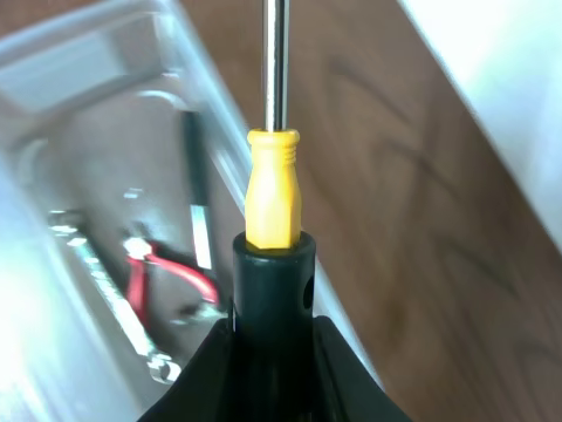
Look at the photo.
[INFO] the spot at (518, 122) depth (from camera): 343 mm
[INFO] the spot at (253, 89) camera depth: 353 mm
[INFO] range to the spot at (39, 321): 306 mm
[INFO] distance camera to the spot at (191, 124): 340 mm
[INFO] the spot at (22, 205) camera depth: 311 mm
[INFO] the spot at (115, 93) depth from viewpoint: 331 mm
